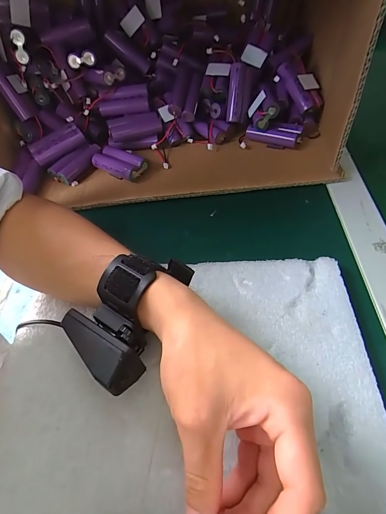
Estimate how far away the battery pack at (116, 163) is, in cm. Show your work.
Endpoints: (93, 155), (143, 172)
Real span ≈ 6.6 cm
Span in the image = √((143 - 93)² + (172 - 155)²) = 53 px
Focal length ≈ 300 px
Depth = focal length · real span / span in the image = 300 · 6.6 / 53 = 37.4 cm
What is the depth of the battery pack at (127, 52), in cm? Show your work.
Endpoints: (104, 33), (148, 72)
Real span ≈ 7.7 cm
Span in the image = √((148 - 104)² + (72 - 33)²) = 59 px
Depth = focal length · real span / span in the image = 300 · 7.7 / 59 = 39.2 cm
